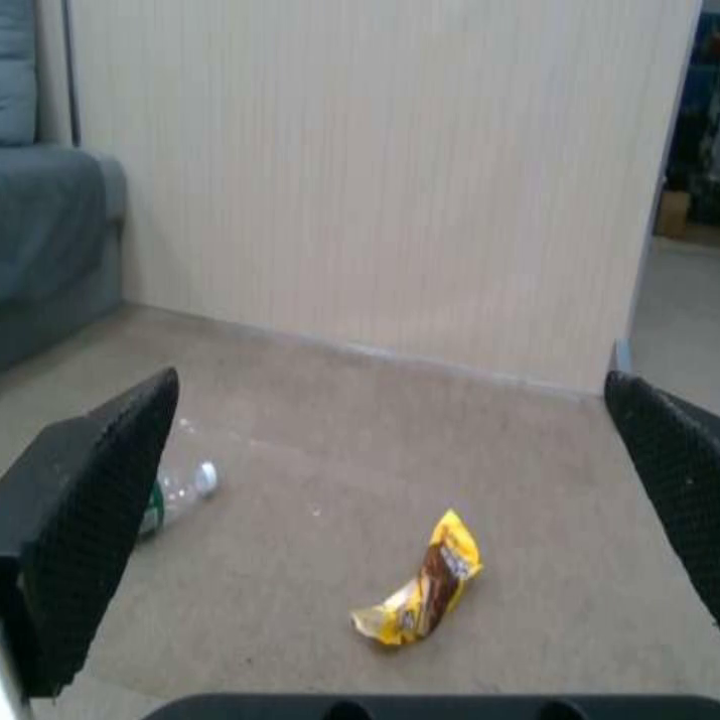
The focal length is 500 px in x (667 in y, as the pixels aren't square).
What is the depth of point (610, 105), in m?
1.005
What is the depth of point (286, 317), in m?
1.304
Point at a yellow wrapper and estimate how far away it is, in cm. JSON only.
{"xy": [423, 594], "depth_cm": 58.0}
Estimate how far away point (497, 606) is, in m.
0.616
